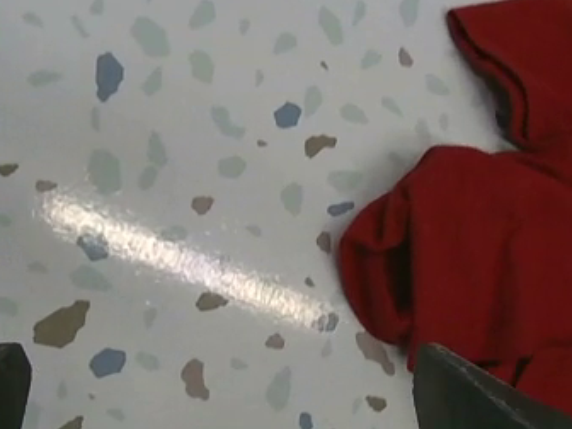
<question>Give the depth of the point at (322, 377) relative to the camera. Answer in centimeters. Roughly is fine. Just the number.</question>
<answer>33</answer>
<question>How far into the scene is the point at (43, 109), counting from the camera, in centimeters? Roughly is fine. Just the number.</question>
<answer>28</answer>
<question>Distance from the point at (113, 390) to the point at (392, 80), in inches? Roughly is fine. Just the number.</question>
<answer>8</answer>
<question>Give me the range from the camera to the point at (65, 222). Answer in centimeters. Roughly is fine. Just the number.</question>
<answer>28</answer>
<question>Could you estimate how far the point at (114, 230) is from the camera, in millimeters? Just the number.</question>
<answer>285</answer>
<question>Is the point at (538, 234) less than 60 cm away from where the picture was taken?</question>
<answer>Yes.</answer>
